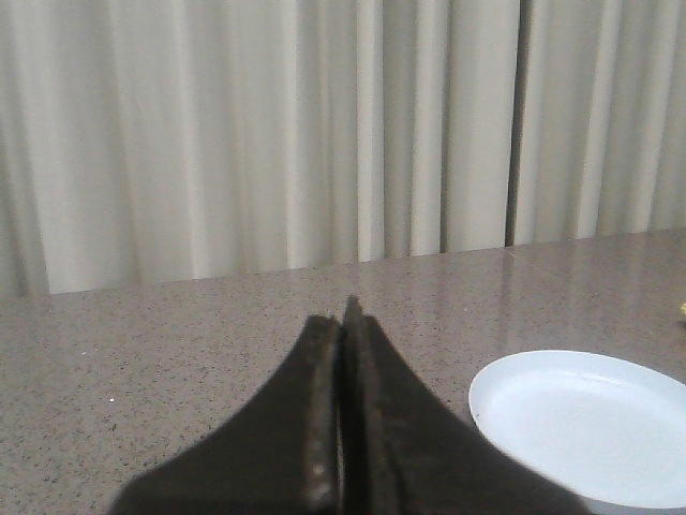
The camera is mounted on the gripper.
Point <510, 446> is 0 centimetres above the work surface.
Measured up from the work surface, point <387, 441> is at 21 centimetres.
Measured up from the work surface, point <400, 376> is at 21 centimetres.
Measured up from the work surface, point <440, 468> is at 22 centimetres.
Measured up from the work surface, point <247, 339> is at 0 centimetres.
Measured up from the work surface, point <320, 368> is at 21 centimetres.
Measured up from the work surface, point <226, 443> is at 22 centimetres.
